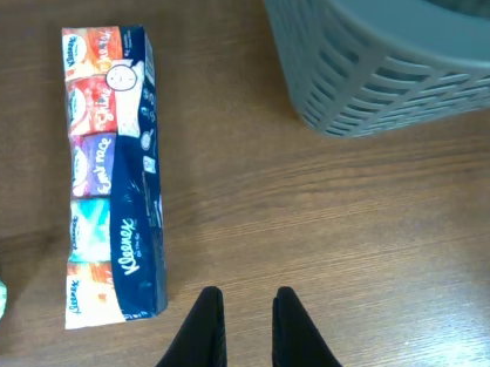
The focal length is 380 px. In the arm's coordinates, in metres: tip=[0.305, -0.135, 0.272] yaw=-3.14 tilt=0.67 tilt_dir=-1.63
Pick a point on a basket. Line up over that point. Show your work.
Basket: at (422, 41)
Spot straight below the gripper: (249, 268)
Error right in the picture ~ 0.048 m
Error up in the picture ~ 0.078 m
Picture right, in the arm's axes = (cos(yaw), sin(yaw)) = (cos(-3.14), sin(-3.14)) = (-1.000, -0.002)
Picture up, in the arm's axes = (-sin(yaw), cos(yaw)) = (0.002, -1.000)
Move = error right * picture right + error up * picture up = 0.048 * (-1.000, -0.002) + 0.078 * (0.002, -1.000) = (-0.048, -0.078) m
New position = tip + move = (0.305, -0.135) + (-0.048, -0.078) = (0.257, -0.213) m
Length of the move = sqrt((-0.048)**2 + (-0.078)**2) = 0.092 m
Already lined up (within 0.02 m)? 0.092 >= 0.02, so no
